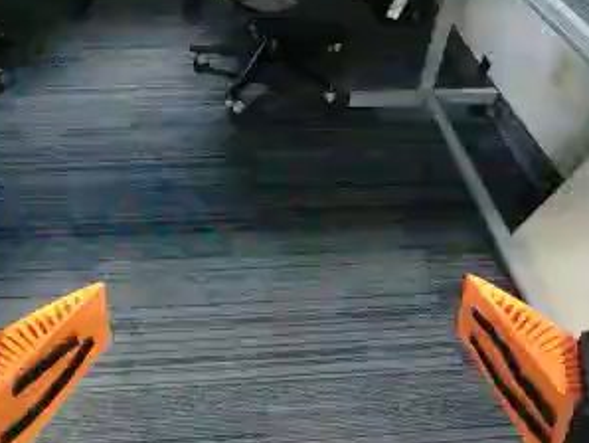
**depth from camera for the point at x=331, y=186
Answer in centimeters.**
145.7 cm

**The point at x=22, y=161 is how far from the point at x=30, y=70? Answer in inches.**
21.6 in

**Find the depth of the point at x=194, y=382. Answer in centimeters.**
106.0 cm

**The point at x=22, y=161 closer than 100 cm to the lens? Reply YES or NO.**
NO

